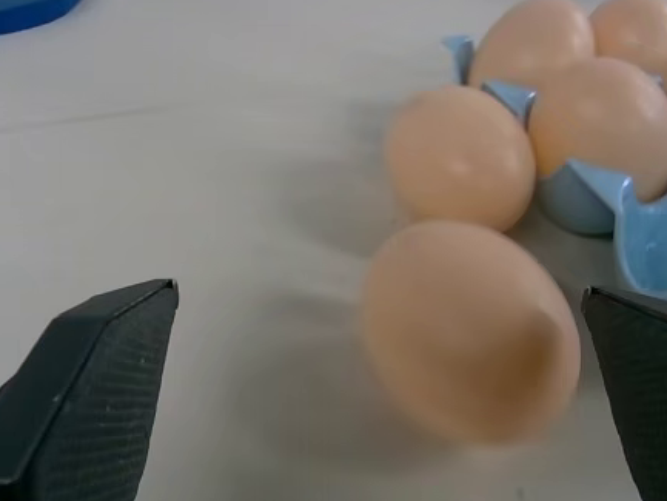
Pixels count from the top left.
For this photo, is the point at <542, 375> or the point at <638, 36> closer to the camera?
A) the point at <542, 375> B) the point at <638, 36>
A
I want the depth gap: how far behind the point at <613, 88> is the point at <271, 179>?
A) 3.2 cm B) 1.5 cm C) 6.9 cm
A
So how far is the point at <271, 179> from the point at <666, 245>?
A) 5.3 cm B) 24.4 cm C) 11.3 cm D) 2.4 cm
C
